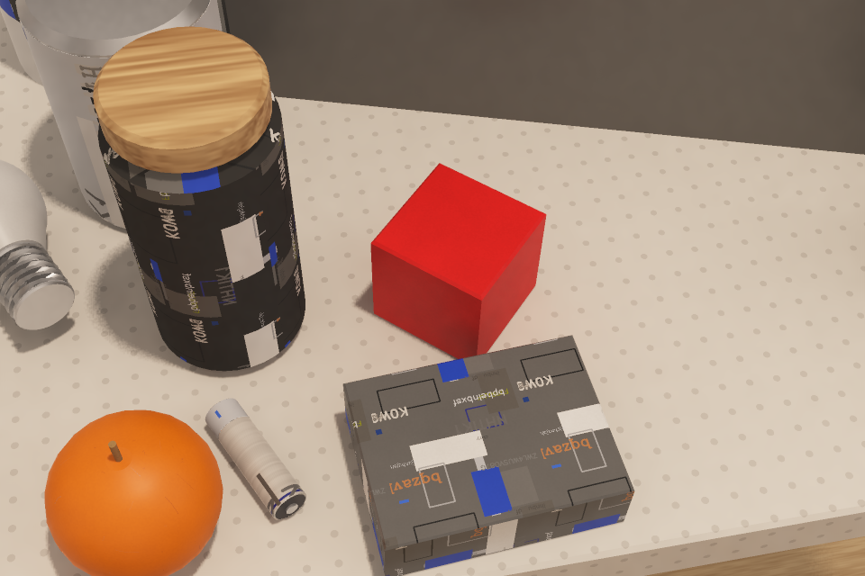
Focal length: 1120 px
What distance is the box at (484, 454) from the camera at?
403 millimeters

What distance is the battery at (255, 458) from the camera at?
415 millimeters

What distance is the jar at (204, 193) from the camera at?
361 millimeters

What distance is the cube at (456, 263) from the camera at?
425 millimeters

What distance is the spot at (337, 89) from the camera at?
537 millimeters

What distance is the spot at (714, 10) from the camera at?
473 millimeters

